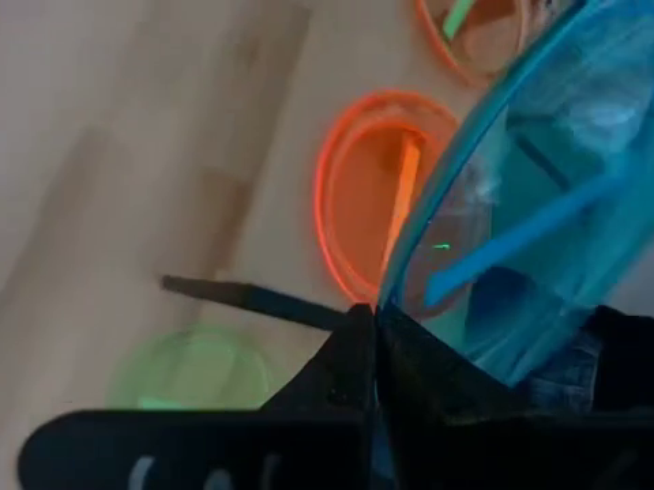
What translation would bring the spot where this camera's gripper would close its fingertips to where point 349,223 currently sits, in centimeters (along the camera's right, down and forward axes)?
(0.2, -3.4, 17.9)

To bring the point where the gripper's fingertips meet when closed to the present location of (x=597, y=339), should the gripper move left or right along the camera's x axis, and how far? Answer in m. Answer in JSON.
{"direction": "right", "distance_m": 0.439}

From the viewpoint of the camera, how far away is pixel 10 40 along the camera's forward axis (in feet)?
1.038

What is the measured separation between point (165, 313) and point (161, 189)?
0.344ft

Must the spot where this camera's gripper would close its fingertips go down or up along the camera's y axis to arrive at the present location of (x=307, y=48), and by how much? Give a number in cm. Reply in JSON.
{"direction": "up", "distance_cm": 14.4}

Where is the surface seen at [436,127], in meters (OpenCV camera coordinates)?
(0.083, -0.089, 0.334)

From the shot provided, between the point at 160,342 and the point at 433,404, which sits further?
the point at 160,342

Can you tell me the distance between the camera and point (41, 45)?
327 millimetres

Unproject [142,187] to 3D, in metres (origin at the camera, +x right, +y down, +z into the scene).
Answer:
(-0.151, -0.047, 0.365)

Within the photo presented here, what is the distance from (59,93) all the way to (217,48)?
0.449 feet

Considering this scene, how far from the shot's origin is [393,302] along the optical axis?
106mm

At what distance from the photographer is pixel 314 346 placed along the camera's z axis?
1.497 feet

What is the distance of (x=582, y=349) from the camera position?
704mm

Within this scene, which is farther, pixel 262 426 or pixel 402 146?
pixel 402 146

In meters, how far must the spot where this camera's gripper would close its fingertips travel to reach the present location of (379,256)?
0.196

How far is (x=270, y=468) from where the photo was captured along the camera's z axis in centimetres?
3.5

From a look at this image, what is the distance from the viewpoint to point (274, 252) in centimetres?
26.1

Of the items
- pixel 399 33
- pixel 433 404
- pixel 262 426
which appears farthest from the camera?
pixel 399 33

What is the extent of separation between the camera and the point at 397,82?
0.317 meters

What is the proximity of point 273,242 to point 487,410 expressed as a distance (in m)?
0.211

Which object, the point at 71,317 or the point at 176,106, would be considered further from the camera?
the point at 176,106

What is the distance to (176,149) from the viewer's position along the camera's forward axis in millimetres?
380

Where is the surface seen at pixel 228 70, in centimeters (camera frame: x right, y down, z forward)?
(-9.0, -16.0, 40.4)

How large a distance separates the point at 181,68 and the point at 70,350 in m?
0.247

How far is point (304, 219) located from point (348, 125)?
72mm

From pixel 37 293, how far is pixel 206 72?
0.226m

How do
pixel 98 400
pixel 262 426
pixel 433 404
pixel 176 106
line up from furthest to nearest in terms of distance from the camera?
1. pixel 176 106
2. pixel 98 400
3. pixel 433 404
4. pixel 262 426
